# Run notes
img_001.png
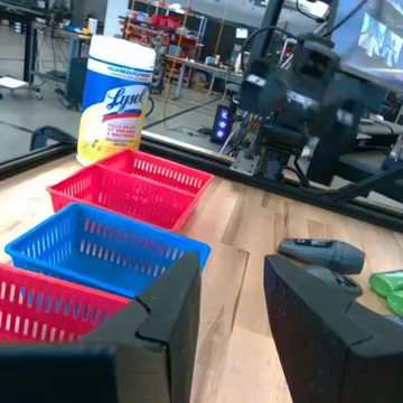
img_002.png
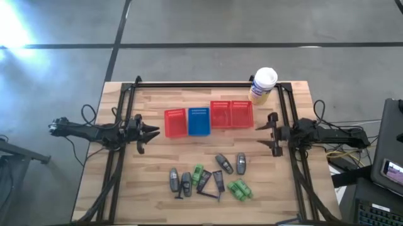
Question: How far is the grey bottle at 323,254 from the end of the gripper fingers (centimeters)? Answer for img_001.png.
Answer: 43.1 centimetres

